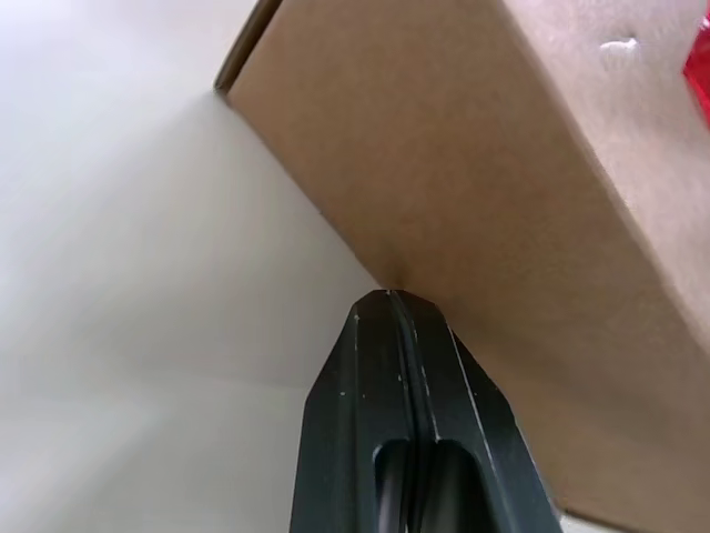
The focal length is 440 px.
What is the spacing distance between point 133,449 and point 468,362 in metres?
0.059

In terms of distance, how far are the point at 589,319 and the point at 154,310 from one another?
2.98 inches

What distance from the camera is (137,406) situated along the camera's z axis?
0.256ft

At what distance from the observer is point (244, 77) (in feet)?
0.293

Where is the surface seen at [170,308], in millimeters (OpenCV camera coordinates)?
(-35, 8, 84)

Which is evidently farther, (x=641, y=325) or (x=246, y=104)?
(x=246, y=104)

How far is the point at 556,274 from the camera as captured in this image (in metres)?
0.067

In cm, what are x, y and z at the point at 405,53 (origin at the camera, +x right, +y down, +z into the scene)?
(0.7, -3.0, 6.1)

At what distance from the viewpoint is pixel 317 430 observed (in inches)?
2.37

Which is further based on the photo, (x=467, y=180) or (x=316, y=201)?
(x=316, y=201)

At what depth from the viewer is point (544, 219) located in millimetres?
63

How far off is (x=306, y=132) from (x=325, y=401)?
52 millimetres

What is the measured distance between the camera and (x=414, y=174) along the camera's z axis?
0.073m

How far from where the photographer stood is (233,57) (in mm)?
87

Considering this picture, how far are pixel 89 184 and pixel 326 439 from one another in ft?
0.217

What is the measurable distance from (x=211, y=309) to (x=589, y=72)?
2.94 inches

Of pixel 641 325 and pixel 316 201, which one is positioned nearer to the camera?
pixel 641 325

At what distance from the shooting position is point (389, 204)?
0.082 m

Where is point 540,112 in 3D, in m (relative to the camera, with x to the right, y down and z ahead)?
(0.024, -0.020, 0.055)

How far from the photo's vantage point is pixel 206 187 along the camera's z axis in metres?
0.091
